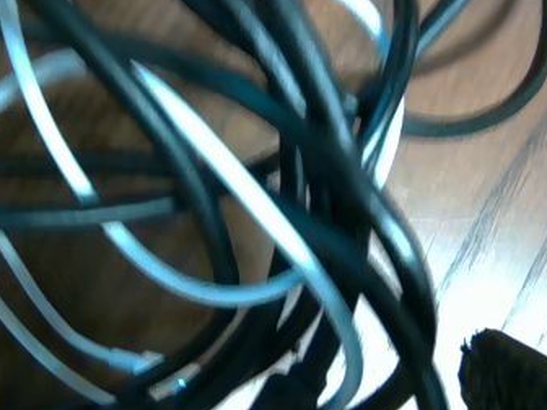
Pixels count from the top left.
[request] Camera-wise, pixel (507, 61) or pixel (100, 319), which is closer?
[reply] pixel (100, 319)
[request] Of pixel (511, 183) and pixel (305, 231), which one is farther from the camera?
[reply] pixel (511, 183)
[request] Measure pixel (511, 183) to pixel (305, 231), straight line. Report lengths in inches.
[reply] about 4.1 inches
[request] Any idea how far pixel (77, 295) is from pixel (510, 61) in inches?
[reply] about 5.5 inches
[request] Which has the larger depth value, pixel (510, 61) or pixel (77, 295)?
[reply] pixel (510, 61)
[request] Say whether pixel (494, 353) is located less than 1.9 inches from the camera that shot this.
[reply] no
